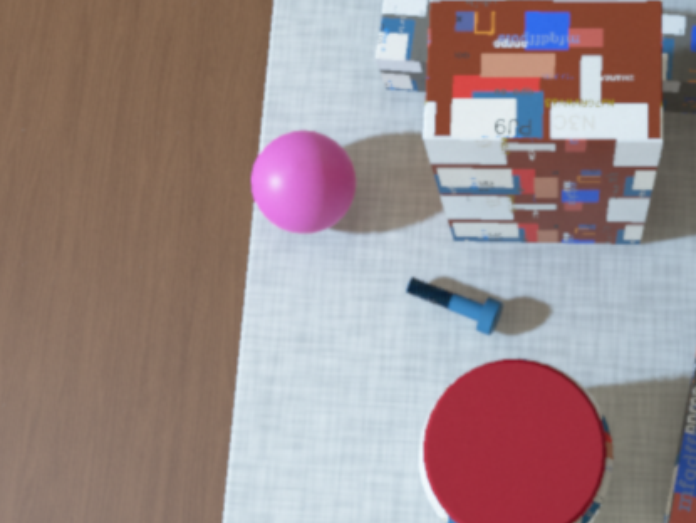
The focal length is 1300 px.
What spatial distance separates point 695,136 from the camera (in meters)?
0.68

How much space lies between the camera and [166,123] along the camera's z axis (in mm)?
1763

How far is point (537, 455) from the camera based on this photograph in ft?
1.73

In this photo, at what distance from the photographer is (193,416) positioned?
65.23 inches

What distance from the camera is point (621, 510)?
0.64 m

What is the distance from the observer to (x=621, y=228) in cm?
64.2

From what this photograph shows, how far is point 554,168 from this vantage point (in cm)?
55.7
